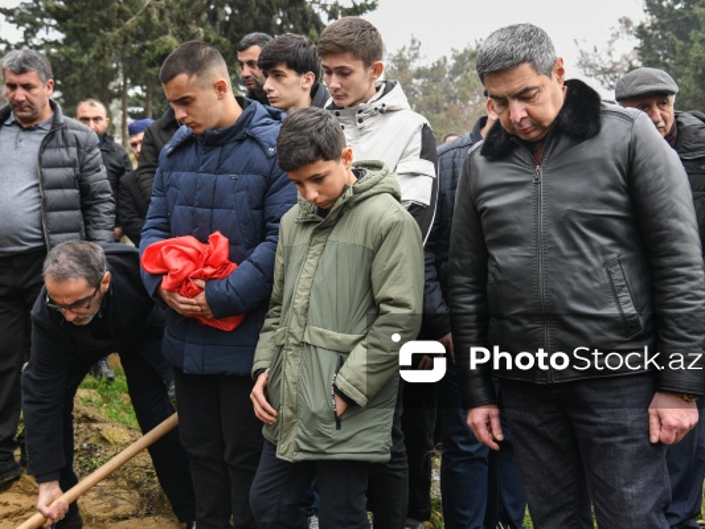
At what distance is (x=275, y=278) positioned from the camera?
3118mm

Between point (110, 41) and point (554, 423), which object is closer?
point (554, 423)

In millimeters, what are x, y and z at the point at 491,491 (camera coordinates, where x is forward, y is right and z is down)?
(3887, 636, 1039)

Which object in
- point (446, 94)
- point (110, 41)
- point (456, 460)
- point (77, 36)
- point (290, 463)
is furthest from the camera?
point (446, 94)

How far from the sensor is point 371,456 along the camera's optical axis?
2830mm

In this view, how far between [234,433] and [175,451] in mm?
893

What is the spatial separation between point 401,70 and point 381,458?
40.0 metres

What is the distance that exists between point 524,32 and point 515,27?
47 millimetres

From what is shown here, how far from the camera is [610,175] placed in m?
2.50

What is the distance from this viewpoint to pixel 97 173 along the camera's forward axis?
459cm

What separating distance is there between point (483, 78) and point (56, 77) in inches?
771

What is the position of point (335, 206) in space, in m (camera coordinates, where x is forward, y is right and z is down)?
(2.89, -0.06, -0.20)

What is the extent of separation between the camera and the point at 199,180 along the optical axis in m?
3.35

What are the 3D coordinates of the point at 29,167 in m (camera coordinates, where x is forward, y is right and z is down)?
(4.43, -1.71, -0.51)

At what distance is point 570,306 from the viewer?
2518 millimetres

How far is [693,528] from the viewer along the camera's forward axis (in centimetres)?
361

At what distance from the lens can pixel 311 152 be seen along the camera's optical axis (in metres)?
2.84

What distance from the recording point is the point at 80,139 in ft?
15.0

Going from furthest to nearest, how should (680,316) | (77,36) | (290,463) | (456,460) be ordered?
(77,36), (456,460), (290,463), (680,316)

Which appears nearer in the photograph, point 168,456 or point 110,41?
point 168,456

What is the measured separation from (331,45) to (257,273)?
98 cm

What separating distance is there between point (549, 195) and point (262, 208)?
1224 mm

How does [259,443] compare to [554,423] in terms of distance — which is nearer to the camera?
[554,423]
